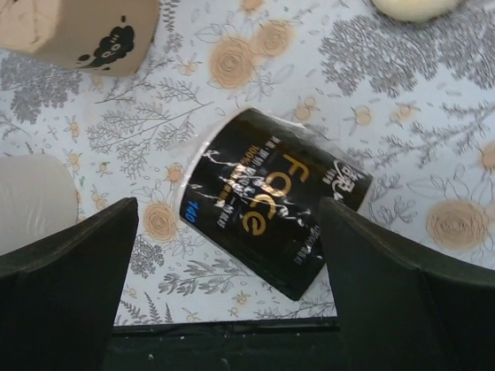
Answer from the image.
In the camera image, if the gripper moves a little to the right, is it moving toward or away from the tan-wrapped roll seen at (72, 7)? Answer: away from
In a left-to-right scan of the image, is the tan-wrapped roll seen at (72, 7) met before or after the midpoint? Answer: before
